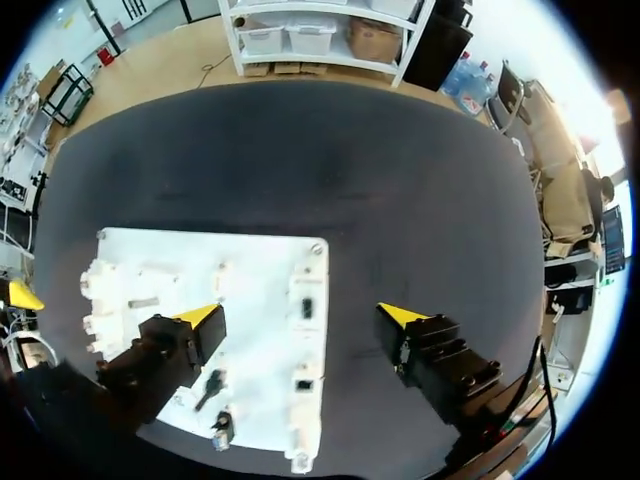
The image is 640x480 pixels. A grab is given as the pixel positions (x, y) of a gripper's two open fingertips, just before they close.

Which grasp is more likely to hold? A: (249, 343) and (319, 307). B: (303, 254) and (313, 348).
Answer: B

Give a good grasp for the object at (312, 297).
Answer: [[278, 302], [335, 302]]

